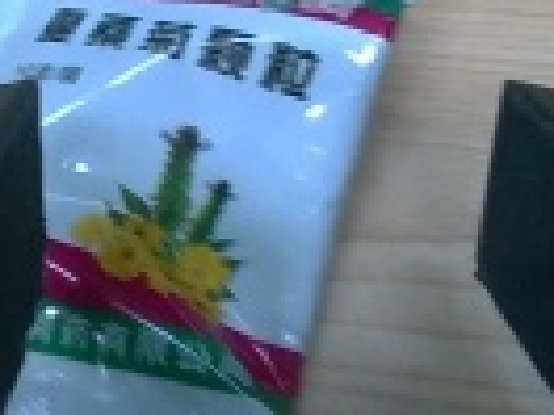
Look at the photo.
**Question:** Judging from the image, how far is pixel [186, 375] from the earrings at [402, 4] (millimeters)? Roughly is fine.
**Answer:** This photo doesn't show any earrings.

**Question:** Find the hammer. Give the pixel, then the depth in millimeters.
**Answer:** I can't see the hammer here.

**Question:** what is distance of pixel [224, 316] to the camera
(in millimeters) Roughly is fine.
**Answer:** 114 mm

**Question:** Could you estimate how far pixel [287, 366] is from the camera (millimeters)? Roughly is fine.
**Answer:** 114 mm

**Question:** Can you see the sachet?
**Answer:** Yes

